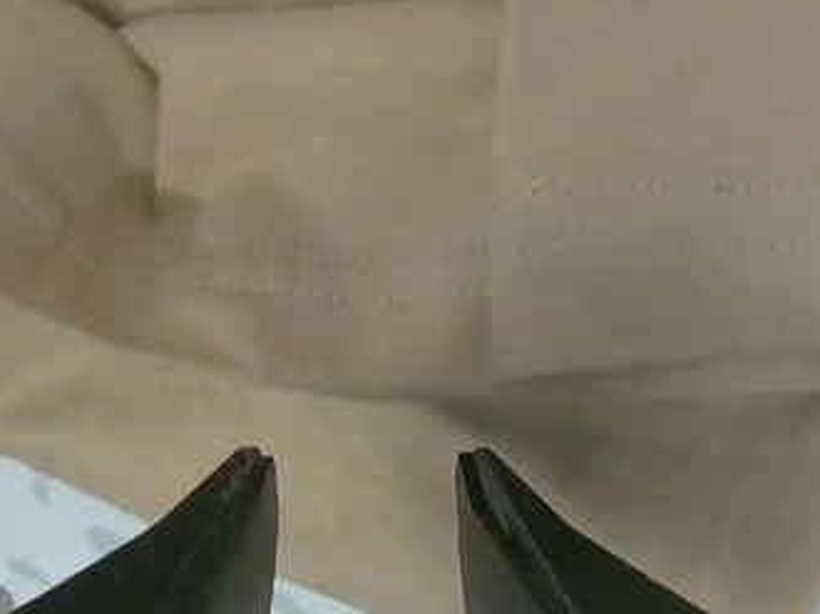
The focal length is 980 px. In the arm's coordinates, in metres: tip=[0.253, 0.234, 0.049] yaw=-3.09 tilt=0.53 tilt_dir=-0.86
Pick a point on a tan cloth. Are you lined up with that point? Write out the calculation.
Tan cloth: at (632, 113)
Where the gripper would land: (409, 399)
Gap right in the image ≈ 0.032 m
Gap up in the image ≈ 0.052 m
Image right, in the arm's axes = (cos(yaw), sin(yaw)) = (cos(-3.09), sin(-3.09)) = (-0.999, -0.052)
Image up, in the arm's axes = (-sin(yaw), cos(yaw)) = (0.052, -0.999)
Move = gap right × image right + gap up × image up = 0.032 × (-0.999, -0.052) + 0.052 × (0.052, -0.999) = (-0.029, -0.054) m
Goal = tip + move = (0.253, 0.234) + (-0.029, -0.054) = (0.224, 0.180) m
Length of the move = √((-0.029)² + (-0.054)²) = 0.061 m
Lined up (within 0.02 m)? 0.061 ≥ 0.02, so no
